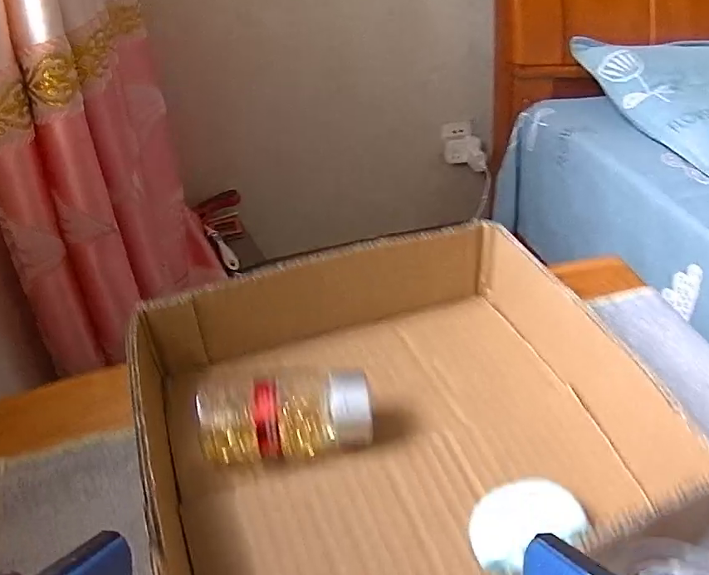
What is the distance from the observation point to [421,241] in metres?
0.417

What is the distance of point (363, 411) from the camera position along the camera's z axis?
1.041 feet

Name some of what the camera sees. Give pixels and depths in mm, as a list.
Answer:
- capsule bottle (283, 416): 316 mm
- cardboard box (489, 267): 440 mm

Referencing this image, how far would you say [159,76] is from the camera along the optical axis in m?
1.158

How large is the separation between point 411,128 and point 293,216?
1.115 ft

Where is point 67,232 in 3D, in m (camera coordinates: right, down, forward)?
(-0.290, -0.064, 0.585)

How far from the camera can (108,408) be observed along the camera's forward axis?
39.6cm

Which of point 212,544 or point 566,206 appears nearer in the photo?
point 212,544

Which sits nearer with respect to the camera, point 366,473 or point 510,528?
point 510,528

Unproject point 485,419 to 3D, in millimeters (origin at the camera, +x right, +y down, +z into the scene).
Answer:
(77, 76, 352)

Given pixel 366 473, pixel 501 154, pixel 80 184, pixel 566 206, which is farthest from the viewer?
pixel 501 154

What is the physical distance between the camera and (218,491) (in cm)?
31.5

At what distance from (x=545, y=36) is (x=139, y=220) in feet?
2.944

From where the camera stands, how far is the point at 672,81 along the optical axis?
1.088m

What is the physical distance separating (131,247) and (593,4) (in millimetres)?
1049

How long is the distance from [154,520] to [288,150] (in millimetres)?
1167

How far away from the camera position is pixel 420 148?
4.685ft

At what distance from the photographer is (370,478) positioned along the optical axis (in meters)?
0.318
